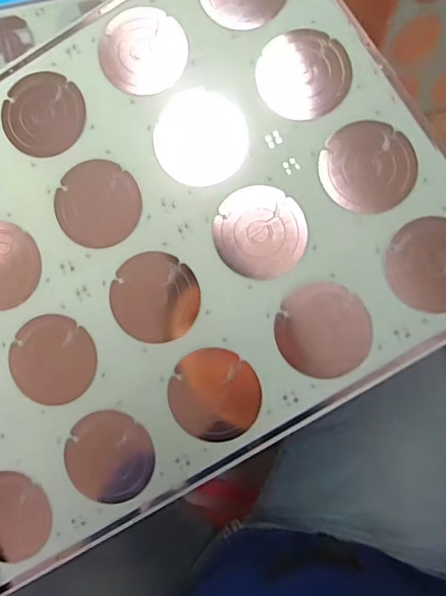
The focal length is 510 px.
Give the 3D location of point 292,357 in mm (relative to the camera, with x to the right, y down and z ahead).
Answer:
(42, 38, 385)

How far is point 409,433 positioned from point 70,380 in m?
0.297

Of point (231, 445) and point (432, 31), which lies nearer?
point (231, 445)

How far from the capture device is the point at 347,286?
38.1 centimetres

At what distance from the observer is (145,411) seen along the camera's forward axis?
38.0 cm

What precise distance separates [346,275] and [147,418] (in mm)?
172

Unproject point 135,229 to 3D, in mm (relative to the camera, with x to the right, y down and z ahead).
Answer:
(-66, -51, 365)

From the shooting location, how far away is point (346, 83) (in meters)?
0.367

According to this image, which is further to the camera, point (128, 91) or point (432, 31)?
point (432, 31)

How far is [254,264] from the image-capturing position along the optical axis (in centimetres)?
37.5

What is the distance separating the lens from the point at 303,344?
384 mm

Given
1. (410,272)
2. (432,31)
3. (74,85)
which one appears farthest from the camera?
(432,31)

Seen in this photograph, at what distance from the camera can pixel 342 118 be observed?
370 millimetres

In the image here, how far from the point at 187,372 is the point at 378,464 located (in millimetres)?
222

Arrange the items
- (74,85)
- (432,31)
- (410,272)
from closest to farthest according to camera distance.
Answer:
1. (74,85)
2. (410,272)
3. (432,31)

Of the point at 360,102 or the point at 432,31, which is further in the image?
the point at 432,31

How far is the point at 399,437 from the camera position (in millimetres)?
503

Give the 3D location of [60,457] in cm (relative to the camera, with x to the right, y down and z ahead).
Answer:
(-12.1, 11.3, 37.6)

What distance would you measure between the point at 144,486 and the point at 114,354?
0.307 ft

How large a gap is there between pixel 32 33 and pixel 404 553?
58.5 cm

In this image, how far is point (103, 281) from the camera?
36.5 centimetres

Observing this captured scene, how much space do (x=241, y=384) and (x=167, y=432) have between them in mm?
63

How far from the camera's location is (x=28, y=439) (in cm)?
37.1
